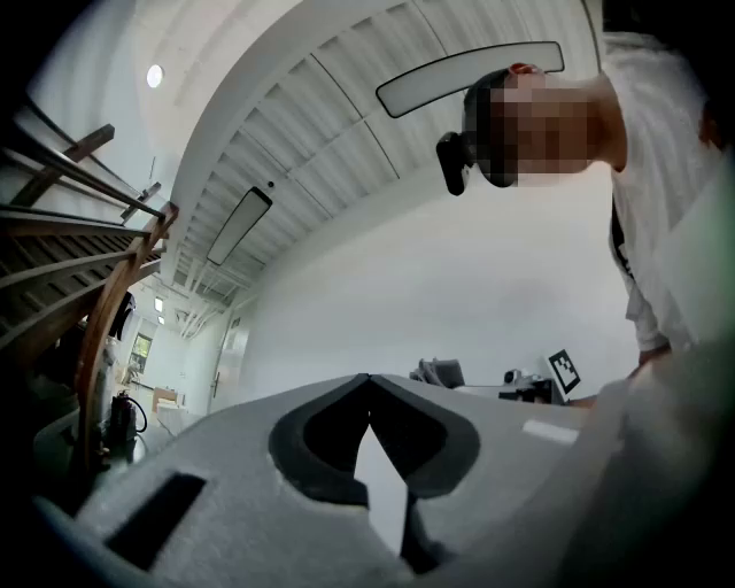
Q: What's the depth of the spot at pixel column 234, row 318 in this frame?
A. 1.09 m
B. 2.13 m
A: B.
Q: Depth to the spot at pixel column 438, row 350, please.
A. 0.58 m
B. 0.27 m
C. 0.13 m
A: A.
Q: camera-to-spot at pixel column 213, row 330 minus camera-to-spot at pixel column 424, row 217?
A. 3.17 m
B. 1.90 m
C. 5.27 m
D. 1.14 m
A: B.
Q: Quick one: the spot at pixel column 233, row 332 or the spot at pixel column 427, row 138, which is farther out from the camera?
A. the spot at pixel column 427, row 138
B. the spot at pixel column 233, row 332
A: B.
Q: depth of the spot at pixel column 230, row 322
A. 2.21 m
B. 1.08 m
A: A.
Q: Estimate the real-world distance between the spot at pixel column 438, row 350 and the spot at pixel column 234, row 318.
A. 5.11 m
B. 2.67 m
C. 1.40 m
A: B.
